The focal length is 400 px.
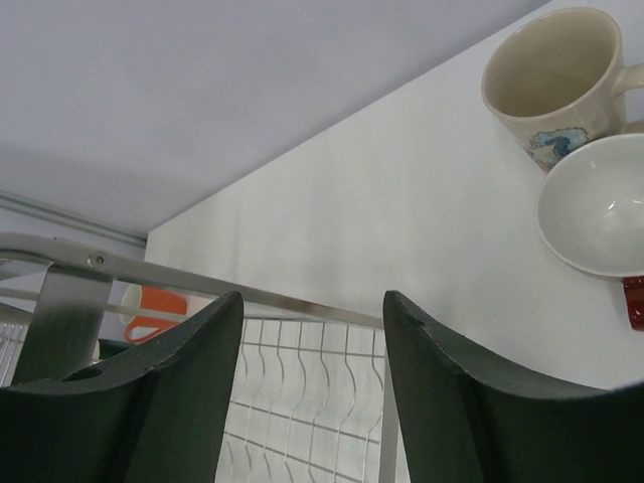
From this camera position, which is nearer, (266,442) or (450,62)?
(266,442)

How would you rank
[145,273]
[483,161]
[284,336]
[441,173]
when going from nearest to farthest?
[145,273] → [483,161] → [441,173] → [284,336]

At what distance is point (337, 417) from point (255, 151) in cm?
49.0

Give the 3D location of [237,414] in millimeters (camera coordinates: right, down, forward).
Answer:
(-115, 232, 539)

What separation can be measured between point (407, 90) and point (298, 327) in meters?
0.368

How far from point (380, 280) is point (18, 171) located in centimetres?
75.8

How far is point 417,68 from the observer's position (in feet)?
1.815

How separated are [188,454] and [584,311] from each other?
36.8cm

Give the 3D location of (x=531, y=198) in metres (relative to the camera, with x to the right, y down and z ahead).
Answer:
(0.217, -0.048, 0.404)

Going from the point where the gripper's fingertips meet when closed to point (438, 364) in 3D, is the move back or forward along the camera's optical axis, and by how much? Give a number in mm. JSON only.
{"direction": "back", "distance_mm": 66}

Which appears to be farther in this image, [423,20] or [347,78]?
[347,78]

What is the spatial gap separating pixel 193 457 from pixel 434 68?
0.569m

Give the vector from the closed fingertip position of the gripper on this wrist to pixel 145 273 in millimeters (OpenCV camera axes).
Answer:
(-86, -6, 49)

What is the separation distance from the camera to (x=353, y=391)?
426 mm

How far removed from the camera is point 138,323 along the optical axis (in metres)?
0.733

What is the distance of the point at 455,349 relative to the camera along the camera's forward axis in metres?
0.089

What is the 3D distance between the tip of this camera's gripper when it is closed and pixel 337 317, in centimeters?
16.2

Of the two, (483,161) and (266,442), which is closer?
(483,161)

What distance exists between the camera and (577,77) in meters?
0.329

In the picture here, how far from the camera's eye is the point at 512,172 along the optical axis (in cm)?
42.5

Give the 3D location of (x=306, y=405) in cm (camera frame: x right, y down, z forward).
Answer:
(-1.8, 18.9, 46.4)

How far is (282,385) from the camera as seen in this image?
49.9cm

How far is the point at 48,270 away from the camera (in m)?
0.179

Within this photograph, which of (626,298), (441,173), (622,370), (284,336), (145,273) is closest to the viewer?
(145,273)

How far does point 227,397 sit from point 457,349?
0.075 meters

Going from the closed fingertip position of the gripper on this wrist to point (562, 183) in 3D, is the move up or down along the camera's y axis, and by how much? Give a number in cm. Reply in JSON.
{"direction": "up", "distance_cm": 7.1}

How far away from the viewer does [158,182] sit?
32.42 inches
